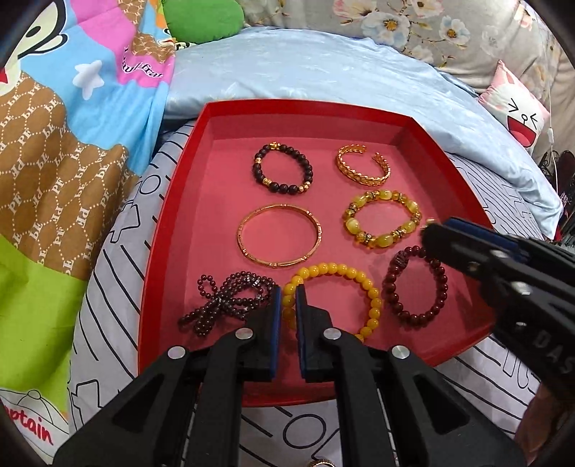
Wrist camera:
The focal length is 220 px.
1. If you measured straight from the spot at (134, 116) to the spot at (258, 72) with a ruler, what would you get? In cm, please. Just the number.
19.6
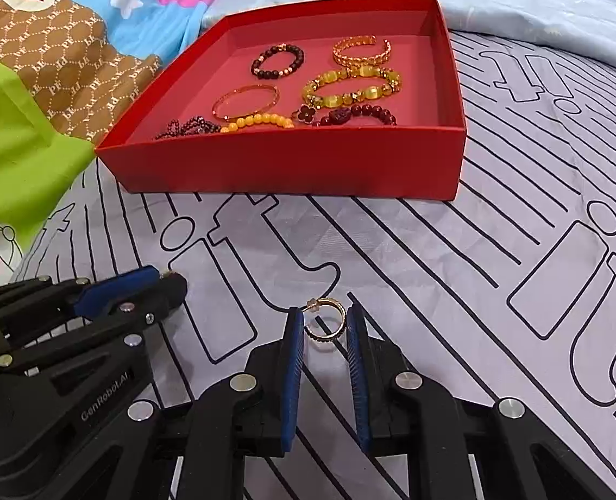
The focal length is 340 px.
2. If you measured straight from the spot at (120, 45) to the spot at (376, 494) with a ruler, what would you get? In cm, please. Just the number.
53.6
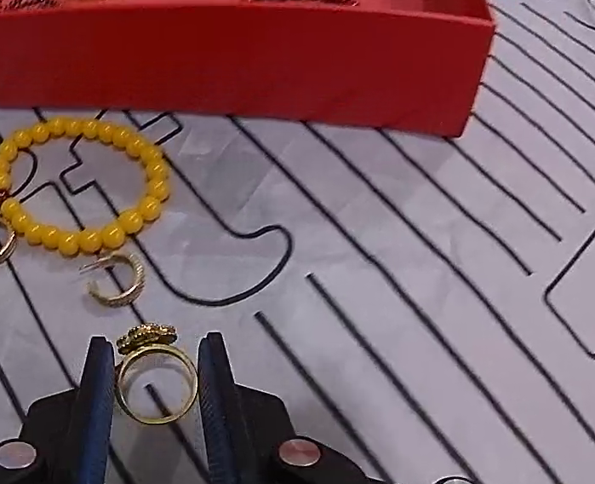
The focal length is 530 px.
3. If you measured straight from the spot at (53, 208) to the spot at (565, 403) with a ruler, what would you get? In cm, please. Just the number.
18.0
